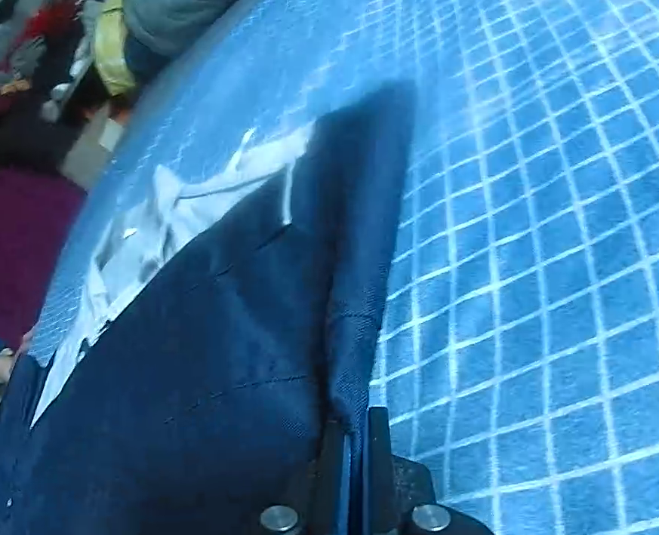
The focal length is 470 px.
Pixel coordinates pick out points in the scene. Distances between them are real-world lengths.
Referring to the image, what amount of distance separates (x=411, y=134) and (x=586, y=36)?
77 millimetres

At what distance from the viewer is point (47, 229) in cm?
121.6

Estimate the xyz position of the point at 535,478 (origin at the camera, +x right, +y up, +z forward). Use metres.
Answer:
(0.041, -0.041, 0.080)

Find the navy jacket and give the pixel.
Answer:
(217,350)

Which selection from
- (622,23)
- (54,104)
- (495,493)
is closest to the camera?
(495,493)

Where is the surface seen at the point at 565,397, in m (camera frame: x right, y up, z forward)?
(0.048, -0.026, 0.085)

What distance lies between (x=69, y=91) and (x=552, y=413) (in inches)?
63.89

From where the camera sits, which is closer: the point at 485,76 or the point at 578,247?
the point at 578,247

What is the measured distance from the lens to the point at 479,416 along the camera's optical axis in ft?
0.320

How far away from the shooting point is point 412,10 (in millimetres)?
243

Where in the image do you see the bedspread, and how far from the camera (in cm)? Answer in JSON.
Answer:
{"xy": [632, 290], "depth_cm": 8.4}

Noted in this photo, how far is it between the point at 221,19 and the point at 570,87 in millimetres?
1019

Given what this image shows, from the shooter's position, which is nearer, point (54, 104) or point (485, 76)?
point (485, 76)

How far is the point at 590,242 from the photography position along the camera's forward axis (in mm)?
98

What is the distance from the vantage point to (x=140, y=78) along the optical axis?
4.141ft

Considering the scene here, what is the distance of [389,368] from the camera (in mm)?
125

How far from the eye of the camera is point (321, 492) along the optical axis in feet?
0.261

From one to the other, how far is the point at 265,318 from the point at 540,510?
116 millimetres

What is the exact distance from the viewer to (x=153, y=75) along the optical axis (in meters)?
1.244
